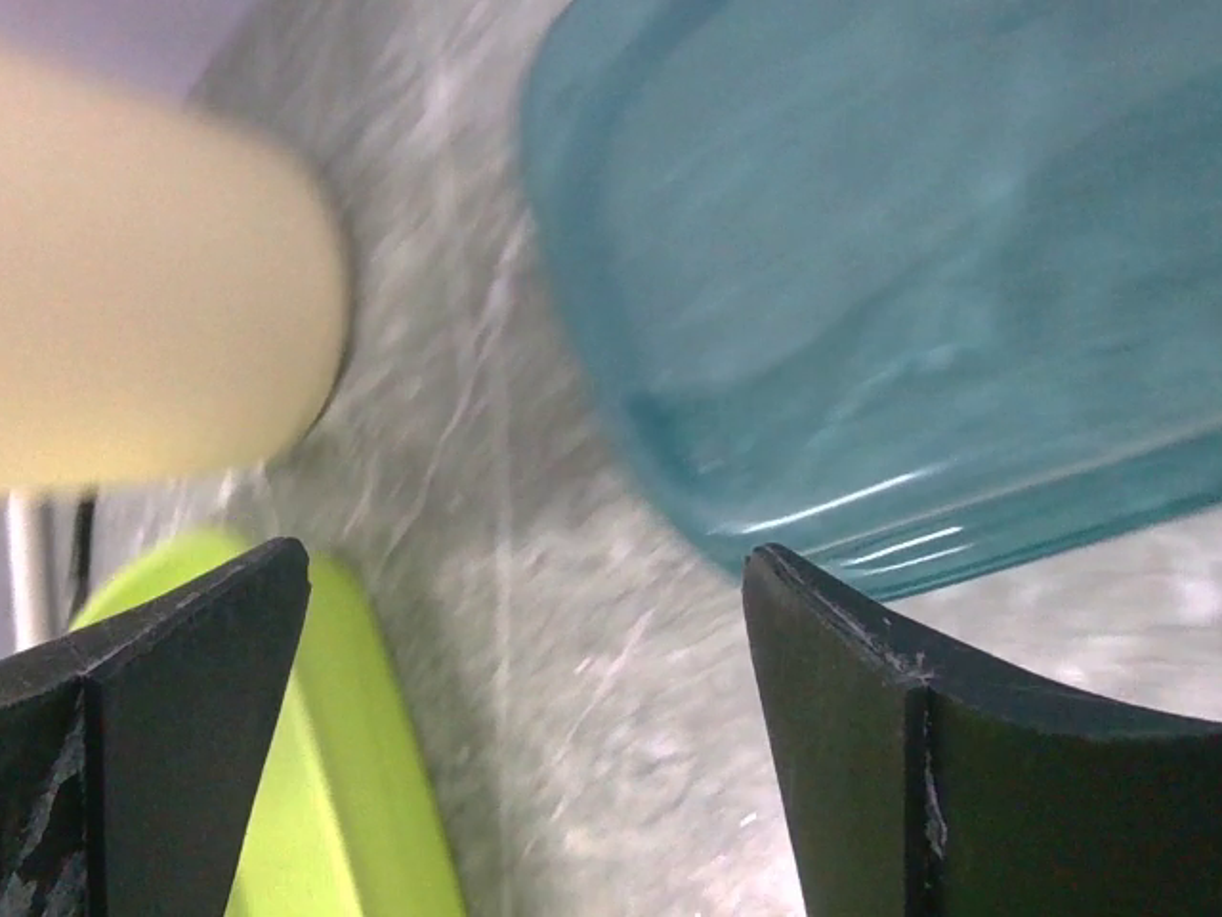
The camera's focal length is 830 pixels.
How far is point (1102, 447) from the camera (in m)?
0.256
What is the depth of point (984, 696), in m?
0.076
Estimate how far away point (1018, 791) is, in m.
0.061
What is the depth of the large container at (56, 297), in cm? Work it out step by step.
Actual span ≈ 19.0 cm
Edge pixels: (39, 63), (39, 488)
Apparent span = 488 - 63 = 425 px
Depth = focal length * actual span / apparent span = 830 * 19.0 / 425 = 37.1 cm
